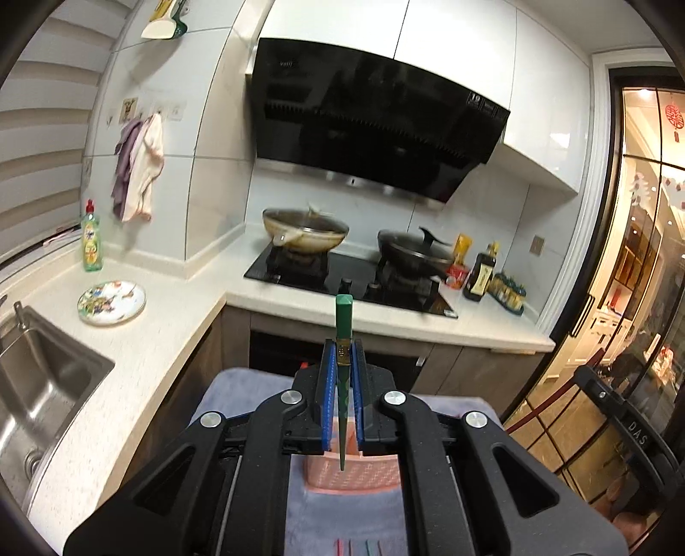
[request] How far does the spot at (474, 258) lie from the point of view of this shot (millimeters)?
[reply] Approximately 1331 mm
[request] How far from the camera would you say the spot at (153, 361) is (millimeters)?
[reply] Approximately 389 mm
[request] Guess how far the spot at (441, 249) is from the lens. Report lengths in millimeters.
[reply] Approximately 968 mm
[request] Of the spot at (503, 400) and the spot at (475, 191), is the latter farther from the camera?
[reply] Yes
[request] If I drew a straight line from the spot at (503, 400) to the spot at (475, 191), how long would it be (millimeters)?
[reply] Approximately 1063 mm
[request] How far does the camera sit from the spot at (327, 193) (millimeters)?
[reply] Approximately 1179 mm
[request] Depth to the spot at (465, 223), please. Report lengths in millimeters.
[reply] Approximately 1257 mm
